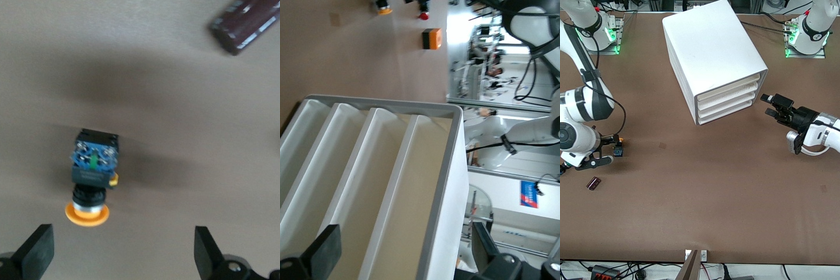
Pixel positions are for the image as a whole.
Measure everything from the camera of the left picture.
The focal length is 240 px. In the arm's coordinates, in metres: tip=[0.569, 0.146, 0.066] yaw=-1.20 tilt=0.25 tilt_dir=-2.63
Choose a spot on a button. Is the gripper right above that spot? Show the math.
Button: pixel (91, 180)
Where the gripper would land: (127, 178)
Error right in the image ≈ -0.028 m
Error up in the image ≈ 0.015 m
Image right, in the arm's axes = (cos(yaw), sin(yaw)) = (cos(-1.20), sin(-1.20)) = (0.362, -0.932)
Image up, in the arm's axes = (-sin(yaw), cos(yaw)) = (0.932, 0.362)
Move = error right × image right + error up × image up = -0.028 × (0.362, -0.932) + 0.015 × (0.932, 0.362) = (0.004, 0.032) m
Target = tip + move = (0.569, 0.146) + (0.004, 0.032) = (0.573, 0.178) m
Length of the move = √(0.004² + 0.032²) = 0.032 m
Lined up (within 0.02 m)? 0.032 ≥ 0.02, so no
